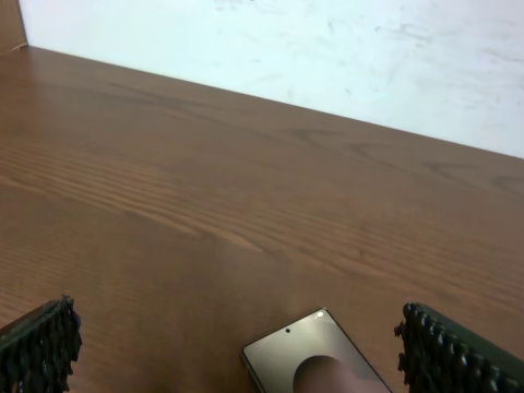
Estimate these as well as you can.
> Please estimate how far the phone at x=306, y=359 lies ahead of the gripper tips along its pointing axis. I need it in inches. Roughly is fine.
4 inches
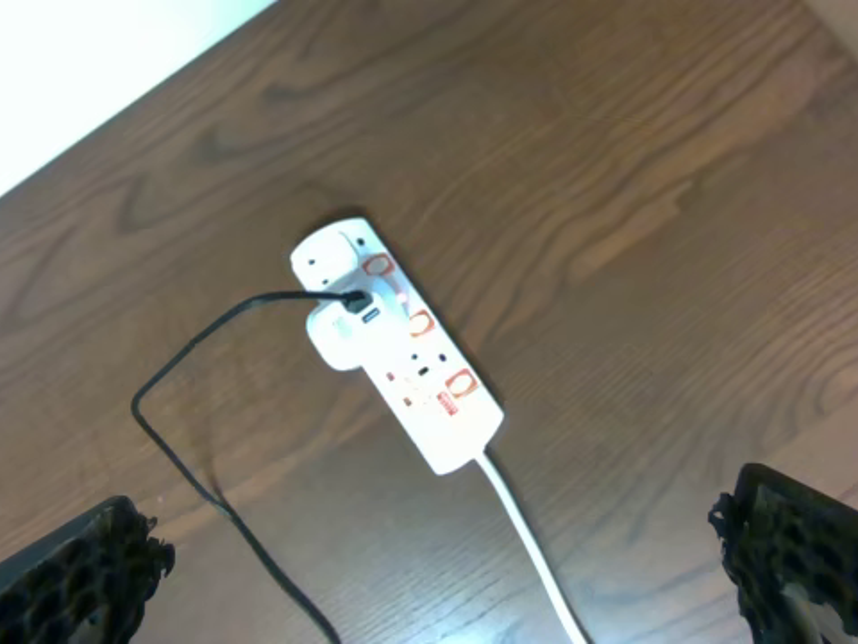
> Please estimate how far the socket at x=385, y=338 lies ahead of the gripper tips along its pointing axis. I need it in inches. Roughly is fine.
12 inches
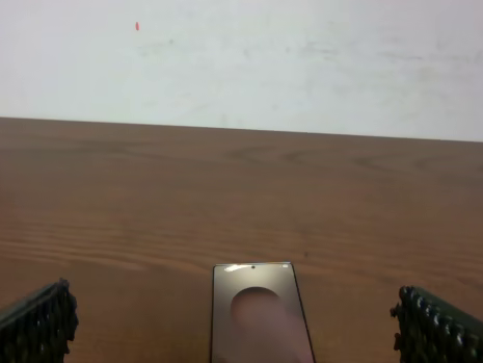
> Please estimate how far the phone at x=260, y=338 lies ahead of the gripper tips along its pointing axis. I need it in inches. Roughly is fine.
5 inches
